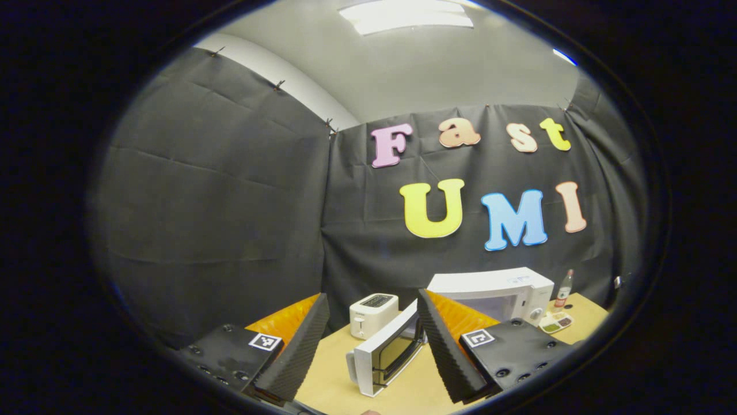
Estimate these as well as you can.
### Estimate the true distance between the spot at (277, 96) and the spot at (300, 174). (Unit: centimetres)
approximately 65.7 centimetres

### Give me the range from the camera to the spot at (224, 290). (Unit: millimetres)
approximately 516 millimetres

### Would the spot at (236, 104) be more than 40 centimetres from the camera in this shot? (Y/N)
Y

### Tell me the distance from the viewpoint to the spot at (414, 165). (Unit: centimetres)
approximately 105.0 centimetres

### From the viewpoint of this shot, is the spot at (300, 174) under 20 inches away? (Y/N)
N

